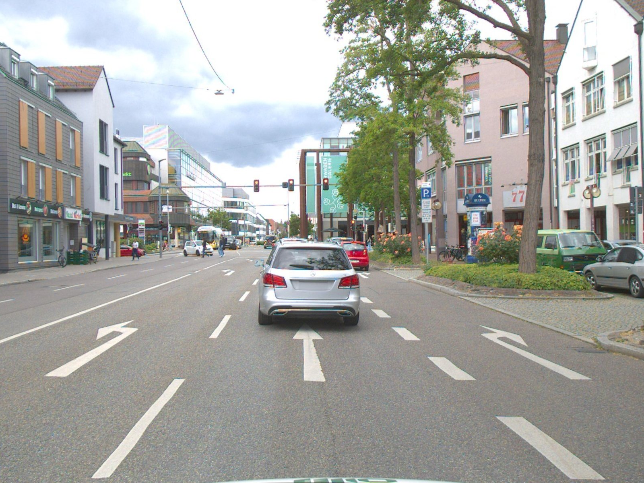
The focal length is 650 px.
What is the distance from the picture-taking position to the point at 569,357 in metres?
8.87

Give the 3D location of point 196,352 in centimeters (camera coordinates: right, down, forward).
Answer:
(-173, 146, 894)

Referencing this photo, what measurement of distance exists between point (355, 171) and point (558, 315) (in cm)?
3363

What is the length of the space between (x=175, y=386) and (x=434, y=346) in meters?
4.27

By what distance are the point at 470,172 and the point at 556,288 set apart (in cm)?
3477

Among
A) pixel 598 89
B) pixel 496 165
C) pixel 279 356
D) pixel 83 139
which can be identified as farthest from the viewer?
pixel 496 165

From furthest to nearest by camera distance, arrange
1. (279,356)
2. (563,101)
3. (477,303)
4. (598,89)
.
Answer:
1. (563,101)
2. (598,89)
3. (477,303)
4. (279,356)

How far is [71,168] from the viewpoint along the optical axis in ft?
132

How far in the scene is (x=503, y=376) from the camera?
7526 millimetres

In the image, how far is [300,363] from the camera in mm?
8154

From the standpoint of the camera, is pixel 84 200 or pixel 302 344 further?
pixel 84 200

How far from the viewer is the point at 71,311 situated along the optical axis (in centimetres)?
1354

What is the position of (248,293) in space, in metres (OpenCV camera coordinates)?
(-2.11, 1.41, 18.62)

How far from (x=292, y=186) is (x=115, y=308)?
143 ft

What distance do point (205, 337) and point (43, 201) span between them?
96.1ft

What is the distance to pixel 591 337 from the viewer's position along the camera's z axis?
35.2ft

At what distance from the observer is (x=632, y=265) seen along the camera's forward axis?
738 inches

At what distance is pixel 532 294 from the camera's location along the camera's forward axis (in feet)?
58.0

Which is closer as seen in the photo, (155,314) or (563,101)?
(155,314)

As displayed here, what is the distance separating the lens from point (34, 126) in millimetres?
34440

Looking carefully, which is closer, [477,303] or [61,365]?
[61,365]

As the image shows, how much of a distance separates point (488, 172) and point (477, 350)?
43.0m

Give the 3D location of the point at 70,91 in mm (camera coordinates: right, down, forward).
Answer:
(-17559, -10006, 45068)
